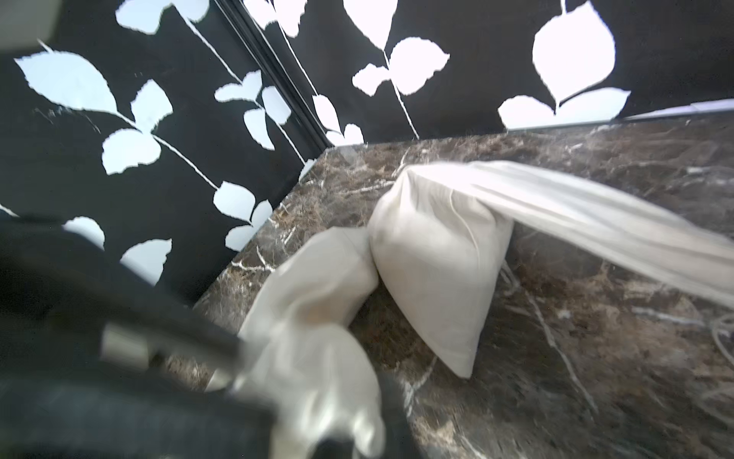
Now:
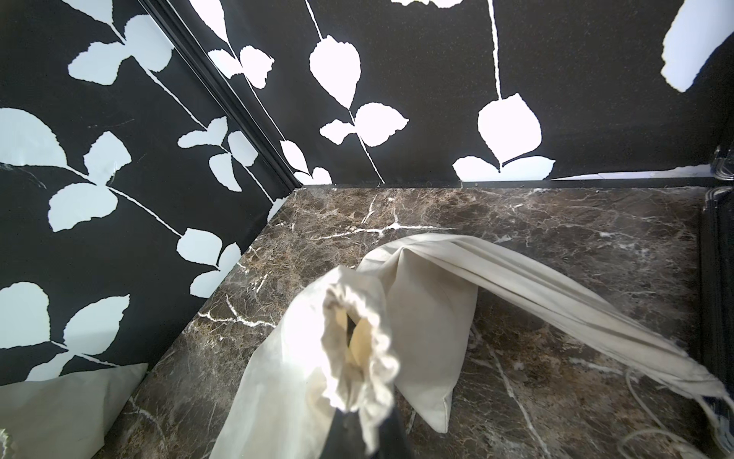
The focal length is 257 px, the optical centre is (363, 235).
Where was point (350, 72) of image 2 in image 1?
[385, 3]
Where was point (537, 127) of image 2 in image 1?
[611, 47]
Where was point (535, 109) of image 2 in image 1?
[609, 22]
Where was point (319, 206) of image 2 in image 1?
[349, 163]
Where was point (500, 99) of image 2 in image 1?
[564, 13]
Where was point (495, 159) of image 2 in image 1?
[551, 97]
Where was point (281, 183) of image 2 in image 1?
[313, 143]
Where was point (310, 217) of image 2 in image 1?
[339, 174]
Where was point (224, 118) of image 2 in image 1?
[258, 72]
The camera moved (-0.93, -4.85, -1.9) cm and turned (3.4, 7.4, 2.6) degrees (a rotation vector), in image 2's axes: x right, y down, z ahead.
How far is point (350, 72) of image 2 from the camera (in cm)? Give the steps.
Same point in image 1: (385, 3)
Lens distortion: small, but non-square pixels can throw off triangulation
Depth by eye: about 39.9 cm
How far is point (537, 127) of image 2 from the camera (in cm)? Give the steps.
Same point in image 1: (611, 47)
Lens distortion: small, but non-square pixels can throw off triangulation
Depth by eye: about 33.2 cm
